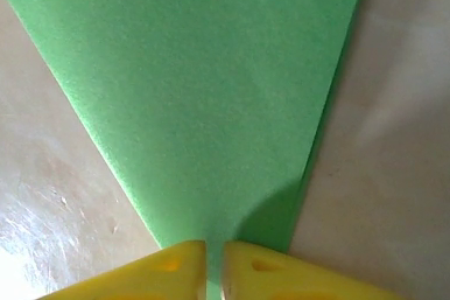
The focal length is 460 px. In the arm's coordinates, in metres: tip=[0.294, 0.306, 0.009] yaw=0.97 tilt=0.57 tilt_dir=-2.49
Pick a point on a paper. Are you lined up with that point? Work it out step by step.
Paper: at (196, 39)
Spot straight below the gripper: (222, 263)
Error right in the image ≈ -0.003 m
Error up in the image ≈ 0.047 m
Image right, in the arm's axes = (cos(yaw), sin(yaw)) = (cos(0.97), sin(0.97)) = (0.565, 0.825)
Image up, in the arm's axes = (-sin(yaw), cos(yaw)) = (-0.825, 0.565)
Move = error right × image right + error up × image up = -0.003 × (0.565, 0.825) + 0.047 × (-0.825, 0.565) = (-0.040, 0.024) m
Goal = tip + move = (0.294, 0.306) + (-0.040, 0.024) = (0.254, 0.330) m
Distance to move = √((-0.040)² + 0.024²) = 0.047 m
Lined up (within 0.02 m)? 0.047 ≥ 0.02, so no
